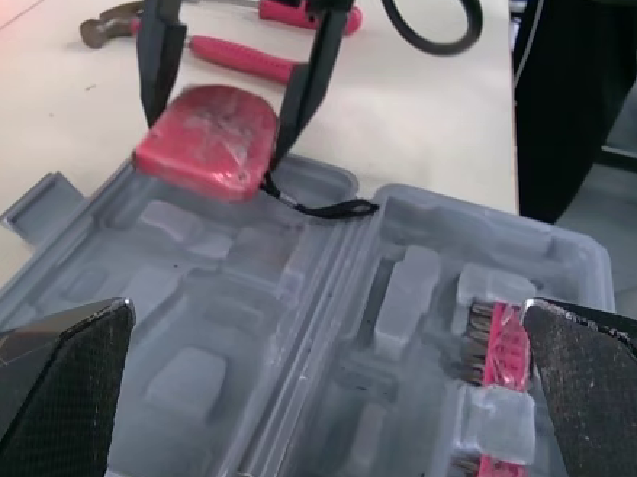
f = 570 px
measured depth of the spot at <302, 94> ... 10 inches.
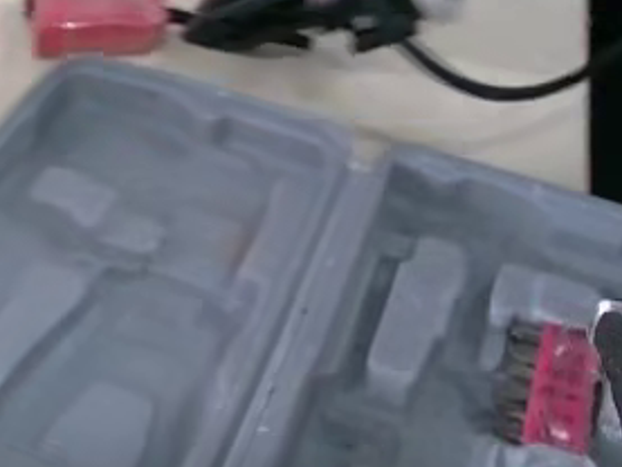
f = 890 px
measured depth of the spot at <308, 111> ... 14 inches.
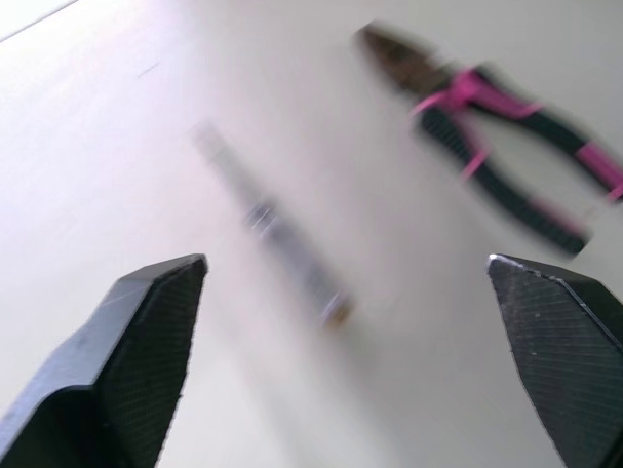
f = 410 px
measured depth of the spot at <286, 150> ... 8 inches.
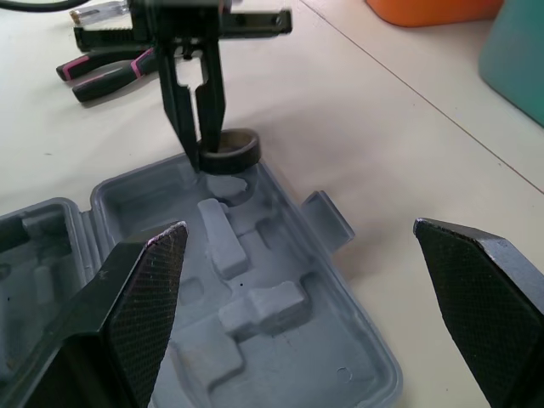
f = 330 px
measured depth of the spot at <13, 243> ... 9 inches.
